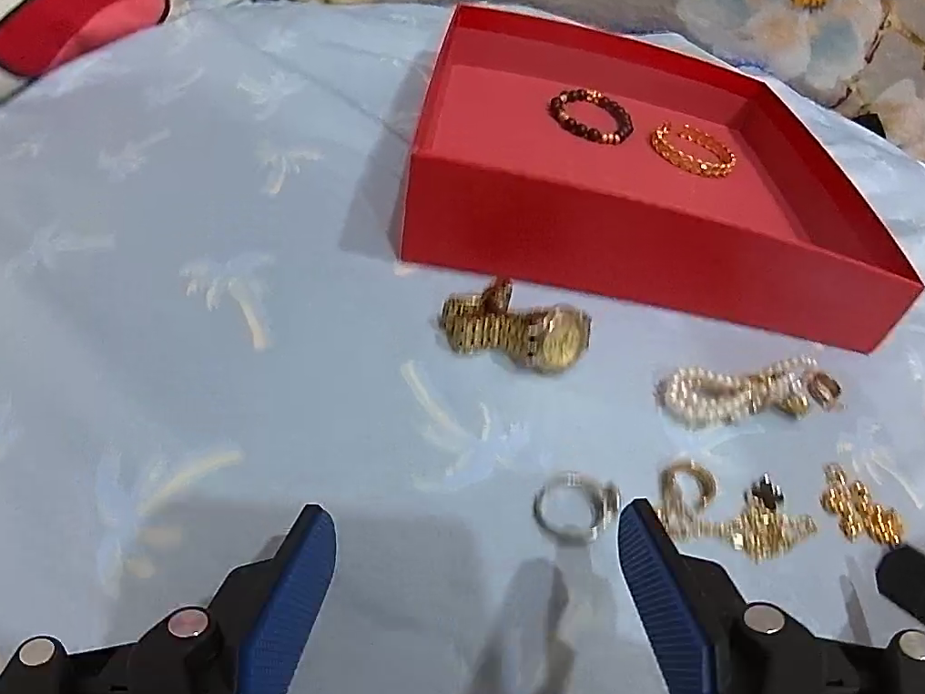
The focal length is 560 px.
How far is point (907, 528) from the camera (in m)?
0.165
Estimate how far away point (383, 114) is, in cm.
29.4
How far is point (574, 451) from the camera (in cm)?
16.6
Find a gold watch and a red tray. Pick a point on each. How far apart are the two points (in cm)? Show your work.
Gold watch: pixel (518, 329), depth ≈ 18.2 cm
Red tray: pixel (616, 245), depth ≈ 19.9 cm
Offset across the image ≈ 5.0 cm
Depth offset = 19.9 - 18.2 = 1.7 cm
Straight-line distance = √(offset across the image² + depth offset²) = √(5.0² + 1.7²) = 5.3 cm
